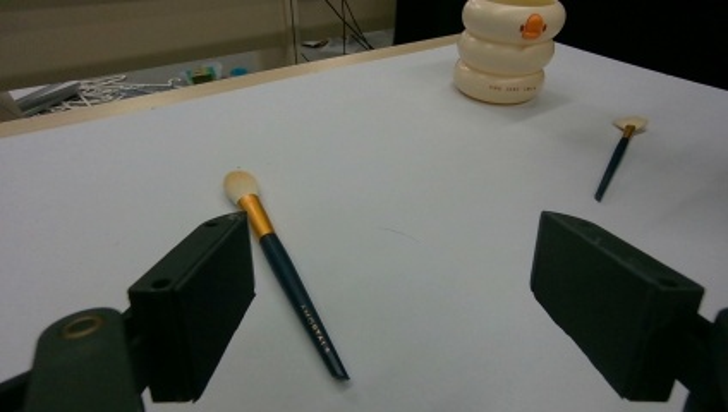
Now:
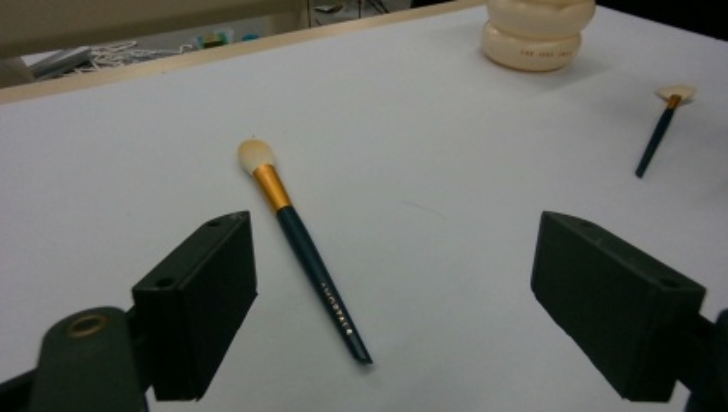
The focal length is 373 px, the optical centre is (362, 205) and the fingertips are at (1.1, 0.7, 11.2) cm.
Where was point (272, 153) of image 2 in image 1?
[256, 184]
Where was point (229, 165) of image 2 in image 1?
[215, 195]
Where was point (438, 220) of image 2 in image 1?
[414, 244]
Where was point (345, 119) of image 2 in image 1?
[327, 150]
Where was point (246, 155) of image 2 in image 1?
[231, 185]
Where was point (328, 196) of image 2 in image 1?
[310, 223]
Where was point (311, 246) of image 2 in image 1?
[292, 271]
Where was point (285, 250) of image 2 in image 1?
[267, 275]
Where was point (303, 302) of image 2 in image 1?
[284, 324]
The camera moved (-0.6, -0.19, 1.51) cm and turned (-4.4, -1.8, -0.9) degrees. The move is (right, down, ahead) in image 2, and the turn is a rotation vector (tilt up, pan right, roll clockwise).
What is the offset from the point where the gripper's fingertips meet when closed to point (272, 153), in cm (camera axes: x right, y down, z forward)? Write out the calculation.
Match in image 1: (256, 184)
Lens distortion: small
Corrected for the turn = (256, 184) rotated by (4.4, 1.8, 0.9) degrees = (268, 154)
Disparity in x = 268 - 272 = -4 px, too small to triangulate
Depth by eye ~ 27.2 cm
Right of the camera = (x - centre x) * depth / focal length = (272 - 362) * 27.2 / 373 = -6.6 cm
Down from the camera = (y - centre y) * depth / focal length = (153 - 205) * 27.2 / 373 = -3.8 cm
Offset = (right, down, depth) - fingertips = (-6.6, -3.8, 27.2) - (1.1, 0.7, 11.2) = (-7.7, -4.5, 16.0) cm
Would closing now pinch that exact spot? no
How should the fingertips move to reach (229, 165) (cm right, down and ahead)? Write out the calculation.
Match in image 1: (215, 195)
Lens distortion: small
Corrected for the turn = (215, 195) rotated by (4.4, 1.8, 0.9) degrees = (228, 164)
Disparity in x = 228 - 229 = -1 px, too small to triangulate
Depth by eye ~ 26.9 cm
Right of the camera = (x - centre x) * depth / focal length = (229 - 362) * 26.9 / 373 = -9.6 cm
Down from the camera = (y - centre y) * depth / focal length = (165 - 205) * 26.9 / 373 = -2.9 cm
Offset = (right, down, depth) - fingertips = (-9.6, -2.9, 26.9) - (1.1, 0.7, 11.2) = (-10.7, -3.6, 15.7) cm
Would closing now pinch that exact spot? no
